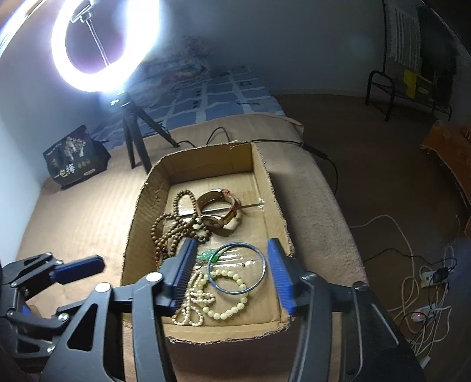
(1) Report the vector from the camera to the watch as three numbers in millimeters, with axes x right, y up, z backward.
Solution: (-27, -34, -240)
